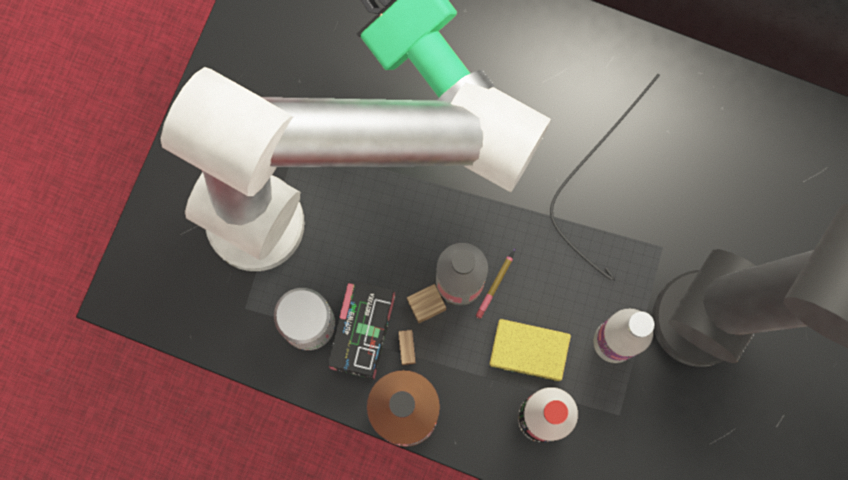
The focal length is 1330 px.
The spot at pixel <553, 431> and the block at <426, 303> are one foot apart.
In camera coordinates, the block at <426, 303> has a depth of six feet.
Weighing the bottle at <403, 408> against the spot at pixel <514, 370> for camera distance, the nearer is the bottle at <403, 408>.
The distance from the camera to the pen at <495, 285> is six feet.
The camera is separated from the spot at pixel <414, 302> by six feet.
